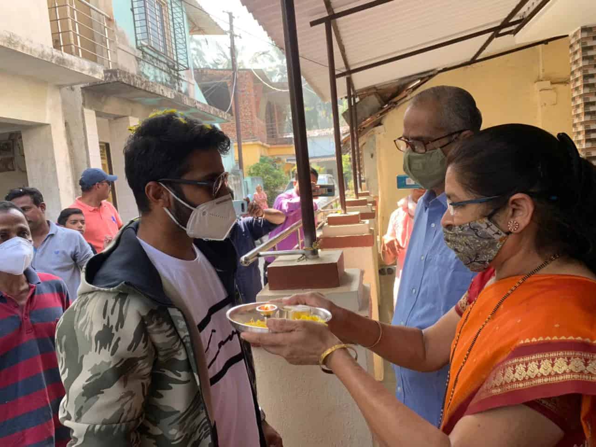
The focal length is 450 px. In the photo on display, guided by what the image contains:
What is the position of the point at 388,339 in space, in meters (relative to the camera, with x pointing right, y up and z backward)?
(0.36, -0.46, -1.77)

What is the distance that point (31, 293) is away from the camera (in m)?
2.30

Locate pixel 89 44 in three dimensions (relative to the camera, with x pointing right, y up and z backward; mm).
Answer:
(-4193, 3597, -8970)

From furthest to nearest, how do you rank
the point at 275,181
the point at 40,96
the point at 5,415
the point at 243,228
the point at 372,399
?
1. the point at 275,181
2. the point at 40,96
3. the point at 243,228
4. the point at 5,415
5. the point at 372,399

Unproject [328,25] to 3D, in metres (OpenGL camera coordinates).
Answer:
(0.29, 1.88, -4.25)

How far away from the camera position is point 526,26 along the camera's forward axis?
627 cm

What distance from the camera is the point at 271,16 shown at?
3930 mm

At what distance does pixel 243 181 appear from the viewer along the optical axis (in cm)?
2131

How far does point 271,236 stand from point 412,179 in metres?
4.02

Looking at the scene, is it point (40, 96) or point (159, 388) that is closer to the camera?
point (159, 388)

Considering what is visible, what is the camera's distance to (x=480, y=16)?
5.59 meters

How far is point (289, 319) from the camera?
1394 mm

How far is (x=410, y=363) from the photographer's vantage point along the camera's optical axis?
1.75m

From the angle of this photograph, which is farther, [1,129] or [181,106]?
[181,106]

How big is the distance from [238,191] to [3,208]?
1943 cm

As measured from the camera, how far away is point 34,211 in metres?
3.73

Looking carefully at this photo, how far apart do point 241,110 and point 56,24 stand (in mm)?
21945

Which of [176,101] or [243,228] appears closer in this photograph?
[243,228]

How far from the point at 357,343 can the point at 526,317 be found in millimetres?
799

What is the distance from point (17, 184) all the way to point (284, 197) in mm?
5750

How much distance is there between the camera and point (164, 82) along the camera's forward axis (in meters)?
11.5

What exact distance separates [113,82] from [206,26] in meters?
10.5

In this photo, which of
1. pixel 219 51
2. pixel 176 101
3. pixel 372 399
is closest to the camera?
pixel 372 399
